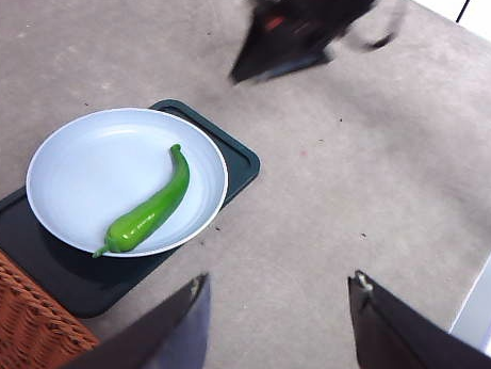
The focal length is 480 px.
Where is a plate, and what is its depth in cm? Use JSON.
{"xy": [99, 165], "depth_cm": 54.0}
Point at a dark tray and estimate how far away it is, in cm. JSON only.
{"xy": [87, 285], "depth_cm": 45.7}
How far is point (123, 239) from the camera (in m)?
0.458
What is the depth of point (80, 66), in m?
0.638
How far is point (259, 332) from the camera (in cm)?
46.0
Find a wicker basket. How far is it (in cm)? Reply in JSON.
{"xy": [0, 331], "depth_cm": 40.8}
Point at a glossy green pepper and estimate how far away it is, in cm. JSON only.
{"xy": [137, 224], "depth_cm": 47.1}
